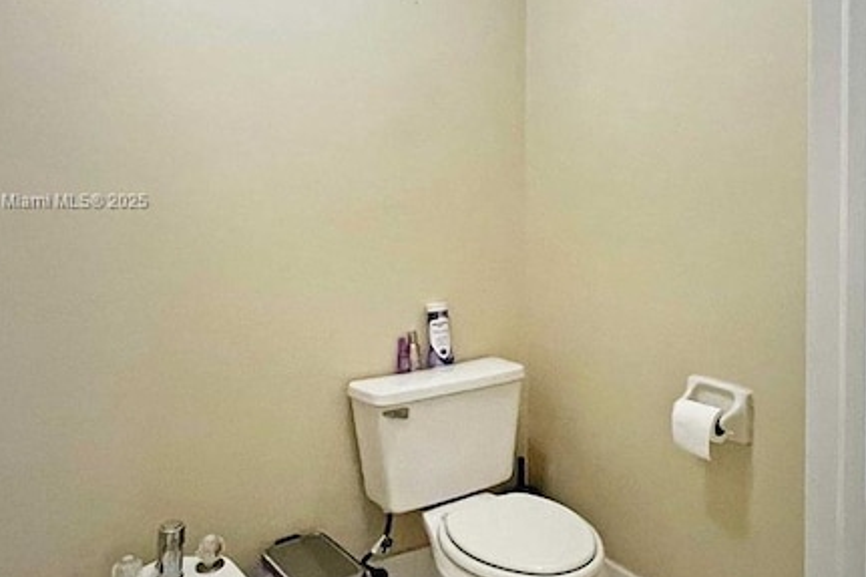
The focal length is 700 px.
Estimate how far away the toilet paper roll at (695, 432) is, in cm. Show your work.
Endpoints: (695, 400), (695, 458)
Actual size: about 13.4 cm
Size in pixels = 458 - 400 = 58 px
Distance = focal length * actual size / size in pixels = 700 * 13.4 / 58 = 161.7 cm
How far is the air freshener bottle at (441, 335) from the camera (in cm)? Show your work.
Endpoints: (436, 303), (441, 367)
Actual size: about 18.8 cm
Size in pixels = sqrt((441 - 436)^2 + (367 - 303)^2) = 64 px
Distance = focal length * actual size / size in pixels = 700 * 18.8 / 64 = 205.6 cm
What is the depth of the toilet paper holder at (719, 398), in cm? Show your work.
Endpoints: (719, 379), (719, 440)
Actual size: about 14.2 cm
Size in pixels = 440 - 379 = 61 px
Distance = focal length * actual size / size in pixels = 700 * 14.2 / 61 = 163.0 cm
